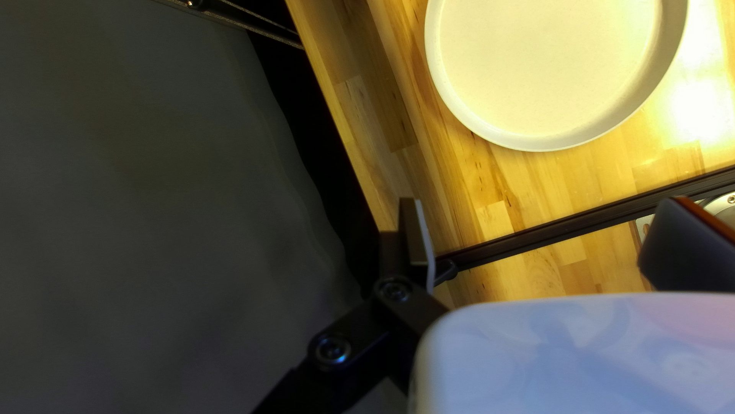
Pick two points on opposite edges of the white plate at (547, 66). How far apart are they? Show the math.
Actual size ~ 22.7 cm
Edge pixels: (431, 75), (663, 75)
Size in the image = 663 - 431 = 232 px
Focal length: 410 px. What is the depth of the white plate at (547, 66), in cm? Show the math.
Depth = focal length * actual size / size in the image = 410 * 22.7 / 232 = 40.1 cm
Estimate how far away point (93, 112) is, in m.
0.364
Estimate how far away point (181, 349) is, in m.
0.366
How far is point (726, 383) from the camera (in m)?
0.063
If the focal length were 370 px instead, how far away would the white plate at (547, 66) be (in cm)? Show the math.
Depth = focal length * actual size / size in the image = 370 * 22.7 / 232 = 36.2 cm
